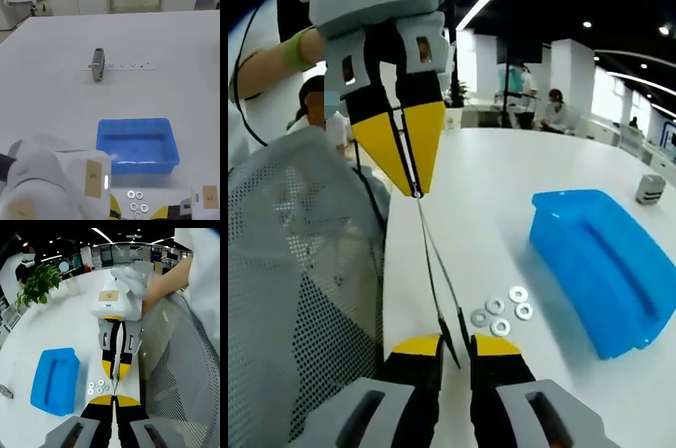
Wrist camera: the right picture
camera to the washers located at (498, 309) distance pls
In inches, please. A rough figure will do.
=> 6 in
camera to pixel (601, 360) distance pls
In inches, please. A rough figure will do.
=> 4 in
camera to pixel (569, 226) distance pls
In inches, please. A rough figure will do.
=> 8 in
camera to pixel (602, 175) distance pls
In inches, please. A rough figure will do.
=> 15 in
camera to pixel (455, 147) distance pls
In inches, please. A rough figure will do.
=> 18 in
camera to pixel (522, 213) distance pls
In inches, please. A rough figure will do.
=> 10 in
